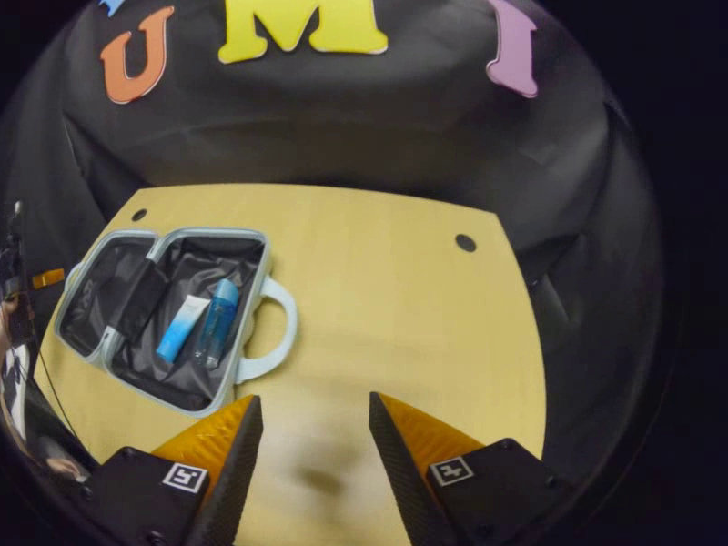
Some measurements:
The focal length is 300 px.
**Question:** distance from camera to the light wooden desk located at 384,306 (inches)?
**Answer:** 19.3 inches.

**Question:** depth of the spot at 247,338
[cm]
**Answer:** Looks like 38.5 centimetres.

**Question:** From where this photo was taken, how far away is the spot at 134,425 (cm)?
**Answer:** 29.1 centimetres.

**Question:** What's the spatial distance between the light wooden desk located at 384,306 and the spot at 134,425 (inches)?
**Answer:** Straight line: 18.3 inches.

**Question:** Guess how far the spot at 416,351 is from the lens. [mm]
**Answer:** I'd say 438 millimetres.

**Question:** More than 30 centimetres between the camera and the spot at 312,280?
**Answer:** Yes.

